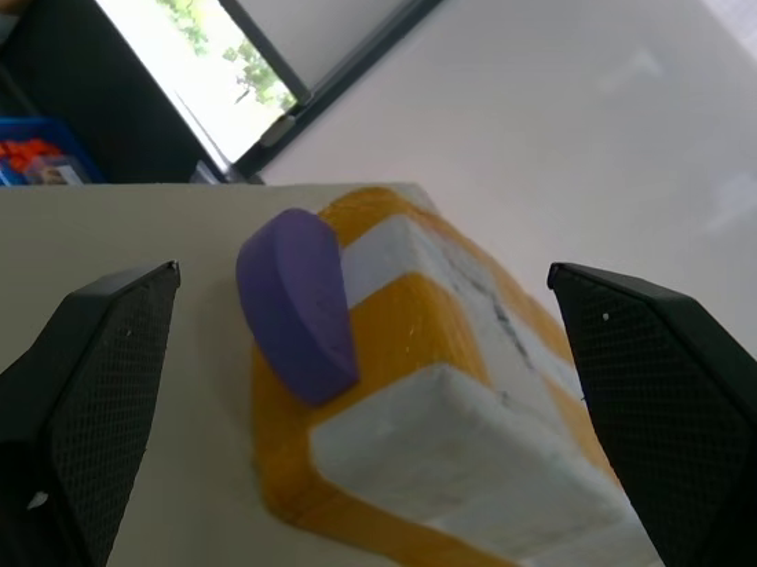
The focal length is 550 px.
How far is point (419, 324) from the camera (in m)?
0.21
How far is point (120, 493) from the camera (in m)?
0.07
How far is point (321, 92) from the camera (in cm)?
103.2
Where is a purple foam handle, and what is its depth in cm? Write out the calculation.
Location: (291, 281)
Edges: (245, 316), (345, 301)
Apparent size = √((345 - 245)² + (316 - 301)²) = 101 px
Physical size ≈ 4.4 cm
Depth = focal length · physical size / apparent size = 550 · 4.4 / 101 = 24.0 cm
